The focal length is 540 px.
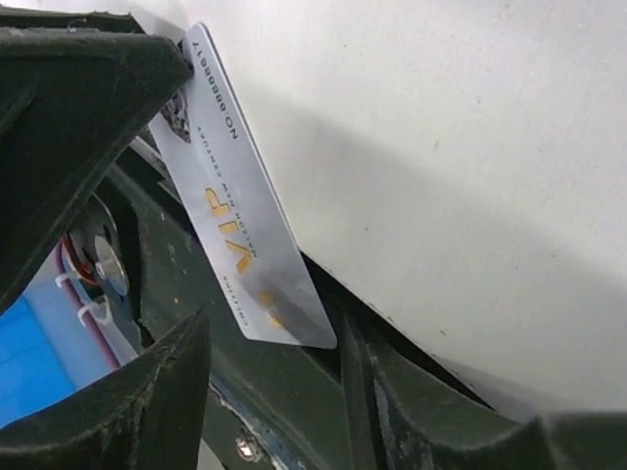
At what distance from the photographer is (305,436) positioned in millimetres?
172

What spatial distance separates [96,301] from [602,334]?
1.002ft

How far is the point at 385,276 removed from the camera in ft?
0.362

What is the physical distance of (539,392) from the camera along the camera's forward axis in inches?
3.58

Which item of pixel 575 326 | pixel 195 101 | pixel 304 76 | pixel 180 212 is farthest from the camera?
pixel 180 212

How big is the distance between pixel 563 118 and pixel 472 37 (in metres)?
0.017

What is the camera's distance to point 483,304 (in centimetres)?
9.3

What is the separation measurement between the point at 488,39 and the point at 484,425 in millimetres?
53

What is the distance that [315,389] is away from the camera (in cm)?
15.6

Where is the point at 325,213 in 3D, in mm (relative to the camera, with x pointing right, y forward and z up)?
(2, 118, 5)

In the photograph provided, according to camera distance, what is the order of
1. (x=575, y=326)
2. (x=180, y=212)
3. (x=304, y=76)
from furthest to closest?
(x=180, y=212), (x=304, y=76), (x=575, y=326)

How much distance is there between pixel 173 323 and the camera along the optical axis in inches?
8.93

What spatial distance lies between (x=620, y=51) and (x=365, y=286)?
67 millimetres

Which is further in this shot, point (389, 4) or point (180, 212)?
point (180, 212)

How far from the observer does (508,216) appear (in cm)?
8.3

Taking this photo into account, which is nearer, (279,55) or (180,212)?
(279,55)

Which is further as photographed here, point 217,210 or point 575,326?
point 217,210

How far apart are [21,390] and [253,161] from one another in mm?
578

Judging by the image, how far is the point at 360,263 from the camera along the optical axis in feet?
0.378

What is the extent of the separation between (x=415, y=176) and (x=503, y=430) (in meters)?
0.043

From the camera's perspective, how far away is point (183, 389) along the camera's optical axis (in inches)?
4.33

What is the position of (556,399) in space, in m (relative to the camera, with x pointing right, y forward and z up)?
(0.040, 0.089, -0.027)

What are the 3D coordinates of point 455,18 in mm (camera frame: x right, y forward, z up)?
(20, 77, 30)
